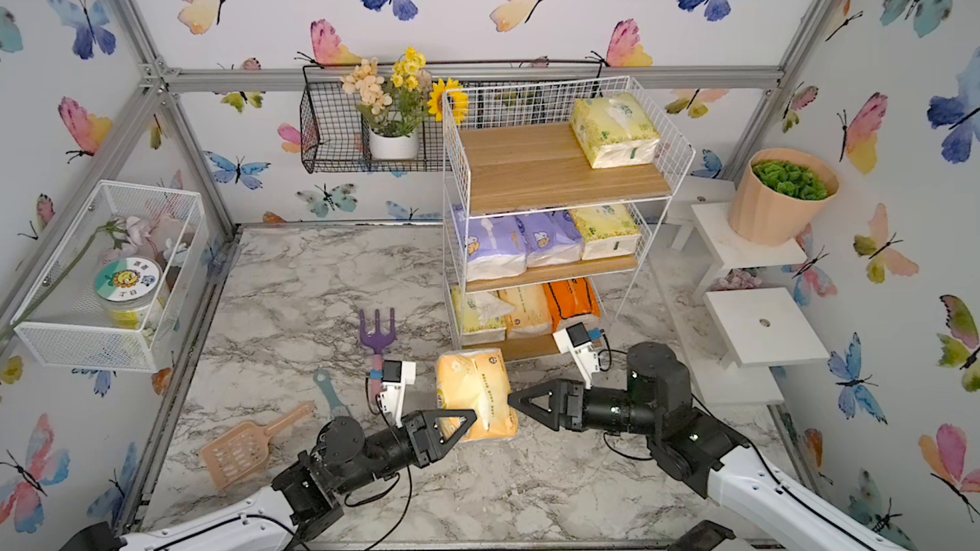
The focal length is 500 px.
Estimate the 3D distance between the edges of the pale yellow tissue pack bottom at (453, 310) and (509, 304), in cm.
11.4
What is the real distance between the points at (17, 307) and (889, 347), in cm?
124.9
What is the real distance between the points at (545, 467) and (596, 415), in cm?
25.4
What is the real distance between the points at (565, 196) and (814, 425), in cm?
68.3
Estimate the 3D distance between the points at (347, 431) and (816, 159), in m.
0.872
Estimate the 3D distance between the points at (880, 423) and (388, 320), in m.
0.845
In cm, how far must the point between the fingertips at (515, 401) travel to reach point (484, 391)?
5.8
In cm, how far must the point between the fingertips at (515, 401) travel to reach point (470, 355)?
9.2
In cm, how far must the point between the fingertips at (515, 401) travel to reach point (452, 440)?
11.1
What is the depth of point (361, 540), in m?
0.799
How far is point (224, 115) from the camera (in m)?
1.021
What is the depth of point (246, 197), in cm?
120.2
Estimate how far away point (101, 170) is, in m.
0.766
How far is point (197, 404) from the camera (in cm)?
94.4
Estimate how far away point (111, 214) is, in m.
0.787
